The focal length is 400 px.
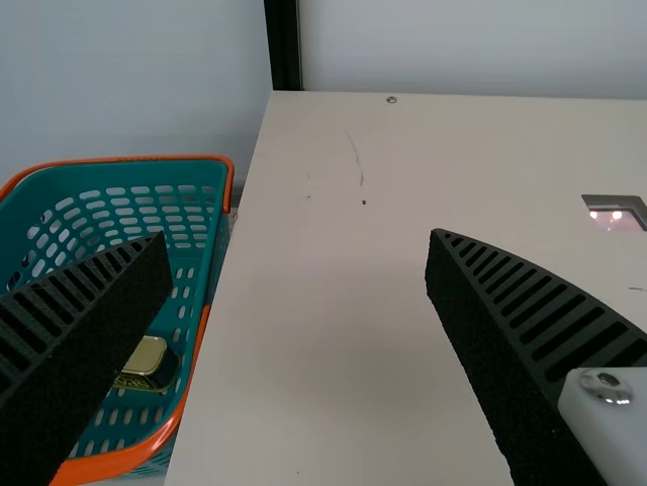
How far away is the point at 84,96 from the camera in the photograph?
2.066ft

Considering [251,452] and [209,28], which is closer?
[251,452]

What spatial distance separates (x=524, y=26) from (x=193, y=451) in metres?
0.610

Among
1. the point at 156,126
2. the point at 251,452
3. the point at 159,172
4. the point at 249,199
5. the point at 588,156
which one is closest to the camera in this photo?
the point at 251,452

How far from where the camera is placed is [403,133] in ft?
1.603

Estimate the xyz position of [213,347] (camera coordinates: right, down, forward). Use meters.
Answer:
(-0.085, 0.086, 0.304)

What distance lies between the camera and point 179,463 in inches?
9.90

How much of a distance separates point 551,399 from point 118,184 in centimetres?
59.5

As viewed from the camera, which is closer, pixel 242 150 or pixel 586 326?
pixel 586 326

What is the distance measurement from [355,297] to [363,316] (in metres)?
0.019

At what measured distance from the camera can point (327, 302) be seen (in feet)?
1.086

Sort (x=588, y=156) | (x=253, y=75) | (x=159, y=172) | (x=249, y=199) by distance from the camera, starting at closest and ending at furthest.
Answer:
(x=249, y=199) < (x=588, y=156) < (x=159, y=172) < (x=253, y=75)

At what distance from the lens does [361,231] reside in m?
0.383

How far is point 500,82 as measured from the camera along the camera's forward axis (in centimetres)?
57.8

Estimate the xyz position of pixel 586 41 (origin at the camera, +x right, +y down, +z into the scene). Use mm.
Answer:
(358, -266, 531)

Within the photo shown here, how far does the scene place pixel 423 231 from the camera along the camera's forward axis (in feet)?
1.255

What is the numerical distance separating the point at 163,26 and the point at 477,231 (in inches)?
19.77

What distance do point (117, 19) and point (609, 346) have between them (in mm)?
664

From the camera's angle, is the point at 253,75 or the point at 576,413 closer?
the point at 576,413

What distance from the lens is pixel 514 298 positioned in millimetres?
90

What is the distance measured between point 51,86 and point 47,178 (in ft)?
0.688

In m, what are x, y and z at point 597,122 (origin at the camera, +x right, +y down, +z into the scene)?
(0.357, -0.149, 0.507)

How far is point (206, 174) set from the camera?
21.28 inches
